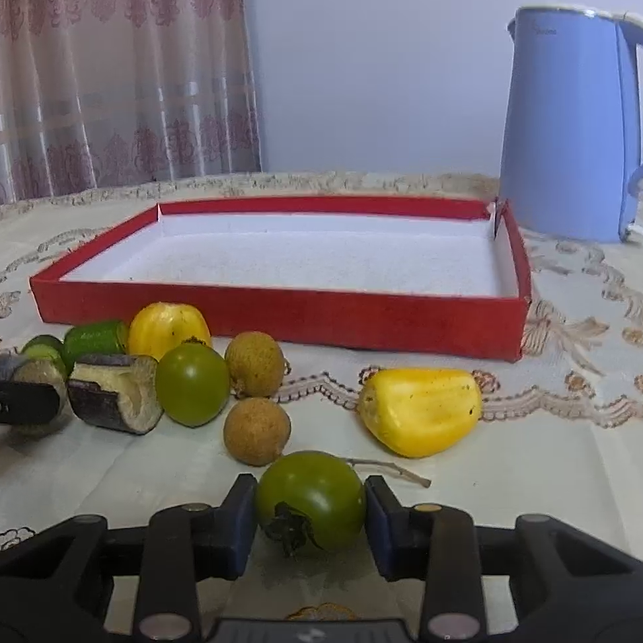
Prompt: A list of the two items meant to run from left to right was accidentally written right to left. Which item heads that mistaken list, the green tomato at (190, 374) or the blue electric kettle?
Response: the blue electric kettle

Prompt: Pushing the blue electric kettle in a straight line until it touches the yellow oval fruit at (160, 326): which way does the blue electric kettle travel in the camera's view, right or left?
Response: left

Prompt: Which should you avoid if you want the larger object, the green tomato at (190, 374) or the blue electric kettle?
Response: the green tomato

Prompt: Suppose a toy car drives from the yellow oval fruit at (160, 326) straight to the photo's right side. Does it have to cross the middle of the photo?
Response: yes

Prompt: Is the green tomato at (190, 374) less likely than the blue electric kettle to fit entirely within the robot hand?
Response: no

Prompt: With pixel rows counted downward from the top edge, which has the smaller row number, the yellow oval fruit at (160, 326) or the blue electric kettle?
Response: the blue electric kettle

